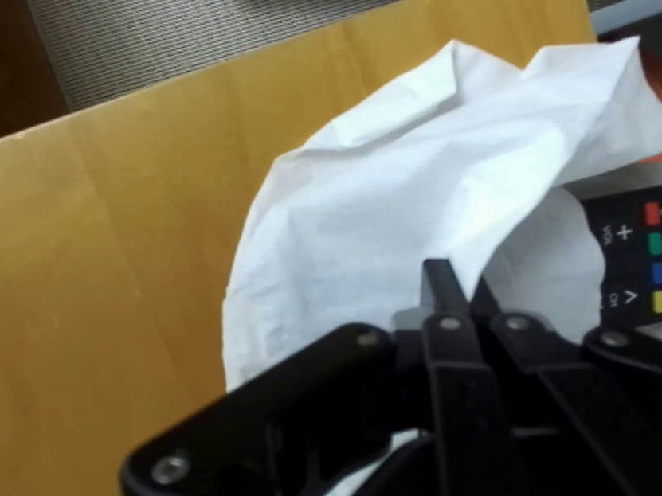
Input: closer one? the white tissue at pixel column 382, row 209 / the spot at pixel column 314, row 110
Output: The white tissue at pixel column 382, row 209
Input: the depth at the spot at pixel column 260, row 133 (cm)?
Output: 20.0 cm
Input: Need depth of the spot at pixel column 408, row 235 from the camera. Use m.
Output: 0.171 m
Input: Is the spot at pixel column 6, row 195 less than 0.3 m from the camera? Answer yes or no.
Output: Yes
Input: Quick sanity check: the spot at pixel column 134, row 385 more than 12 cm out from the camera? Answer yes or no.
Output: Yes
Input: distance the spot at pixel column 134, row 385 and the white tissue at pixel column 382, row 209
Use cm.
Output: 10.6 cm
